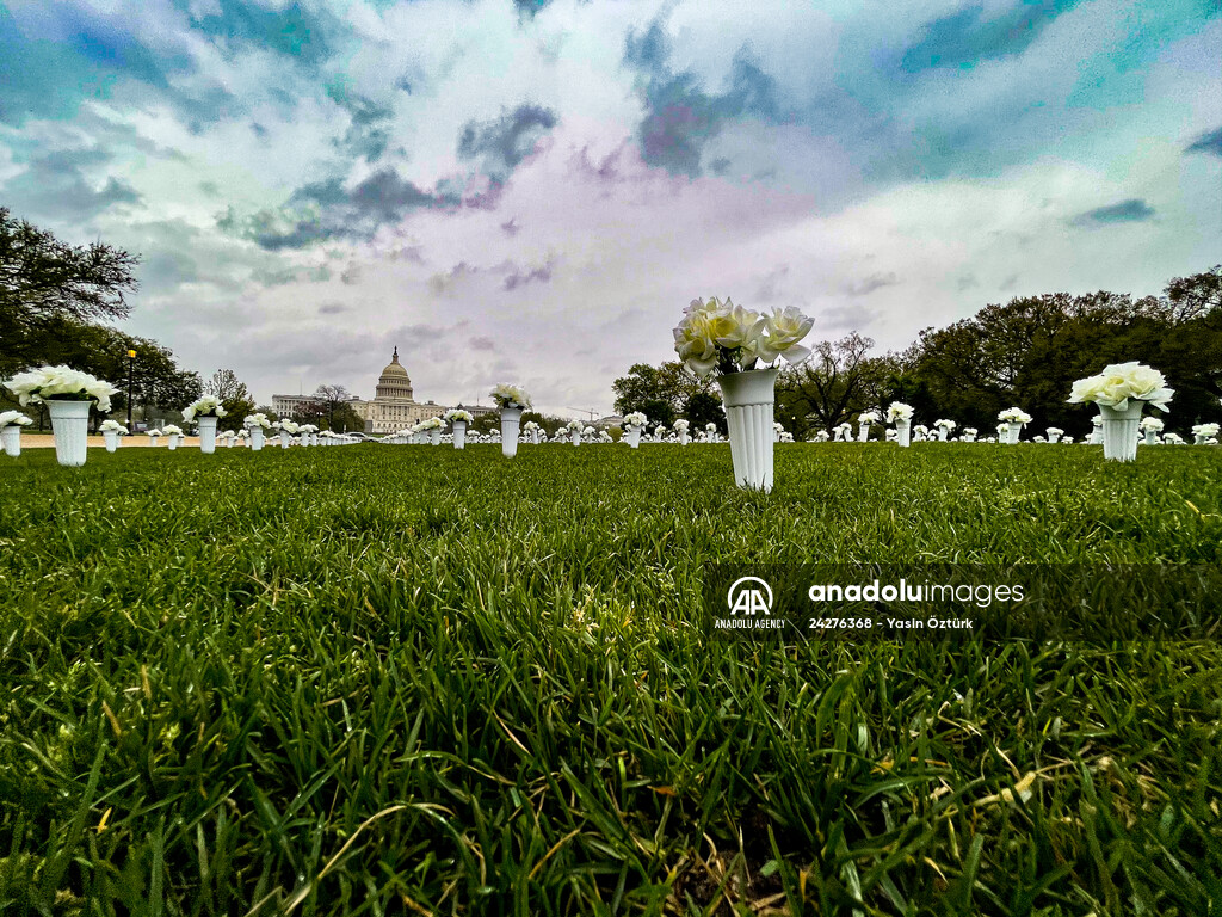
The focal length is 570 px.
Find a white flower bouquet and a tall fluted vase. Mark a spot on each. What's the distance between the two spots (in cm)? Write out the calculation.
White flower bouquet: at (739, 337), depth ≈ 104.9 cm
Tall fluted vase: at (751, 424), depth ≈ 106.9 cm
Difference in the image plane ≈ 16.2 cm
Depth difference = 106.9 - 104.9 = 2.0 cm
Straight-line distance = √(difference in the image plane² + depth difference²) = √(16.2² + 2.0²) = 16.3 cm
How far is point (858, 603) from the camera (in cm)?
85.2
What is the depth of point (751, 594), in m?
0.847
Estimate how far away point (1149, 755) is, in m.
0.778
